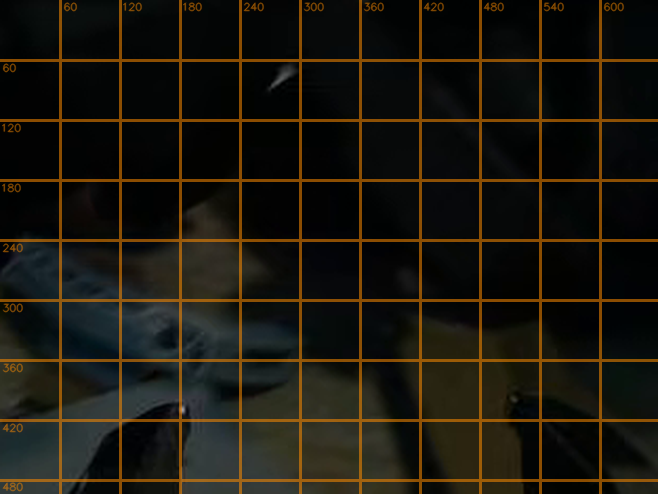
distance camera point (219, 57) 137 millimetres
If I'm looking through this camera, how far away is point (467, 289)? 144 millimetres
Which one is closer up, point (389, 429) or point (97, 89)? Point (97, 89)
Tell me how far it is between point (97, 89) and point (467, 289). 67 millimetres
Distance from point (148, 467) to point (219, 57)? 72 millimetres
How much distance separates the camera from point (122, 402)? 138 millimetres
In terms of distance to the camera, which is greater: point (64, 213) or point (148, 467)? Point (64, 213)
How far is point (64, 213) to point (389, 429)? 79 millimetres
